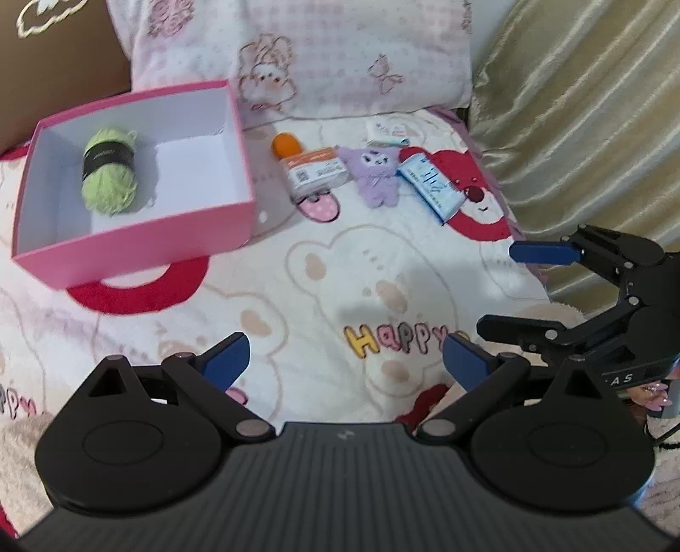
Q1. Work out the camera-relative left/right, up/down and forward/back move that takes the pink checked pillow at pixel (305, 58) to the spot where the orange ball at pixel (284, 144) is.
(A) right 0.026 m, down 0.151 m, forward 0.009 m
(B) right 0.026 m, up 0.151 m, forward 0.009 m
(C) left 0.026 m, down 0.151 m, forward 0.009 m
(D) left 0.026 m, up 0.151 m, forward 0.009 m
A1. C

Q2. On screen, relative to the pink checked pillow at pixel (305, 58), is the purple plush up or down?
(A) down
(B) up
A2. A

Q3. Relative to the photo, should the pink box at pixel (190, 158) be pushed down or up so it arrives at the pink checked pillow at pixel (305, 58)?
(A) up
(B) down
A3. A

Q4. Select right or left: where is the pink checked pillow at pixel (305, 58) relative to the blue-and-white packet in the photo?
(A) right
(B) left
A4. B

Q5. In the photo, is the blue-and-white packet right or left of the pink box at pixel (190, 158)?
(A) left
(B) right
A5. B

